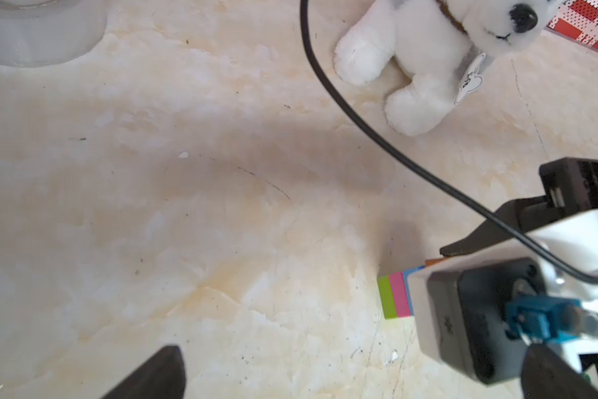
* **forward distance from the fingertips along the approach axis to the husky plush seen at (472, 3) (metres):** 0.222
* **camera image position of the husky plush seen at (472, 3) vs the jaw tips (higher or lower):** higher
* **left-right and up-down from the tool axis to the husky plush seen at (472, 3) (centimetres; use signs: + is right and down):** [+9.0, -7.1]
